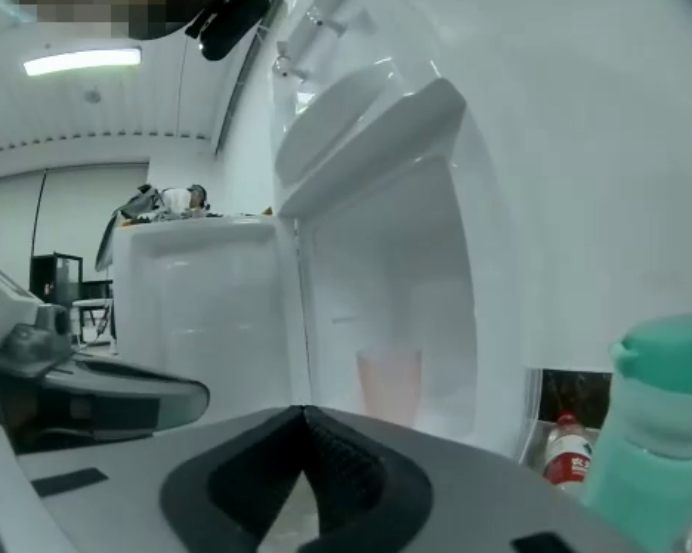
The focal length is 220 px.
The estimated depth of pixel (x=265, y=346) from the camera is 33.8 cm.
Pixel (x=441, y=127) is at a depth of 17.4 cm.
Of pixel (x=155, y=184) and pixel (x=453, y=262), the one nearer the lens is pixel (x=453, y=262).
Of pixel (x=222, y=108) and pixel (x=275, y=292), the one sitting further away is pixel (x=222, y=108).
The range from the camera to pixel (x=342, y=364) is 35.4 cm.
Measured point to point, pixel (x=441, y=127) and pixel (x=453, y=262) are 21.4 cm apart.
